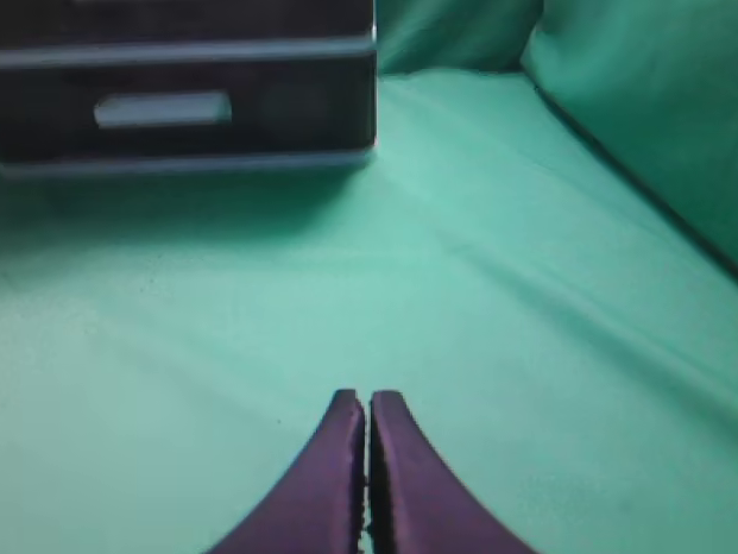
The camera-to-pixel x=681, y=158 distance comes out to 42 centimeters.
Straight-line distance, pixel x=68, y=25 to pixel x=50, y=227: 15 centimeters.
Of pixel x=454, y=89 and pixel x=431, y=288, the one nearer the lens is pixel x=431, y=288.
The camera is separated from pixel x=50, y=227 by 43 centimeters.
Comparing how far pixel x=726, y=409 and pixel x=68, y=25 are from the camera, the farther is pixel x=68, y=25.
